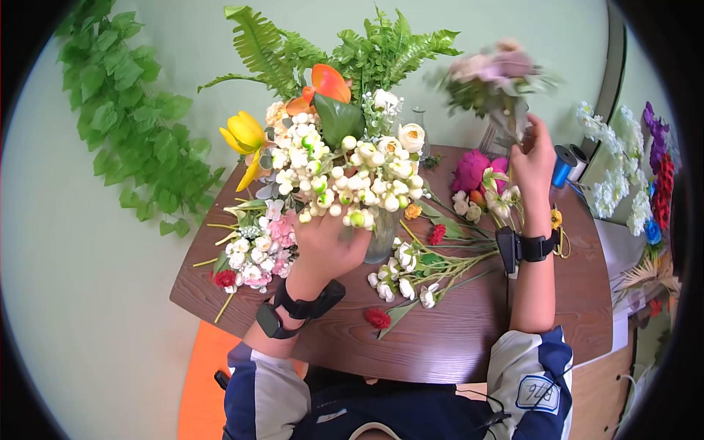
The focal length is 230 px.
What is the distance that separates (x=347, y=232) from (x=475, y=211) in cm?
32.2

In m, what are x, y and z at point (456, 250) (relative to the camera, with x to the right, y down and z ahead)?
(0.226, 0.051, 0.409)

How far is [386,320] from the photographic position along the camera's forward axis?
335 mm

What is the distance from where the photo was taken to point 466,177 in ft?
1.42

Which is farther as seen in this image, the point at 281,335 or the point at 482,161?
the point at 482,161

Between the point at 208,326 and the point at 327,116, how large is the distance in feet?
3.22

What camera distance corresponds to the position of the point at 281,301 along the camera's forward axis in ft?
0.91

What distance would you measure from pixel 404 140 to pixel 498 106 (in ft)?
0.66

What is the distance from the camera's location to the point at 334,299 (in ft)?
1.02

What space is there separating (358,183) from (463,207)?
36.9cm

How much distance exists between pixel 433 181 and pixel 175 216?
32.27 inches

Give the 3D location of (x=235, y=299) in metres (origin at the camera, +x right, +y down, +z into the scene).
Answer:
(-0.235, 0.164, 0.434)

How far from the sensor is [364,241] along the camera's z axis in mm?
234

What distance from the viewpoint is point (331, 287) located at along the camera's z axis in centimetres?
30.9

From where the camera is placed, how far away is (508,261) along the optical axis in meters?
0.27

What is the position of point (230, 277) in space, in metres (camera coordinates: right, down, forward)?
(-0.210, 0.099, 0.375)

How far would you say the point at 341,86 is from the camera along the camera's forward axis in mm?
162

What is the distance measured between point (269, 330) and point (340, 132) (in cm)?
26.5

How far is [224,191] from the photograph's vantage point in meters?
0.65
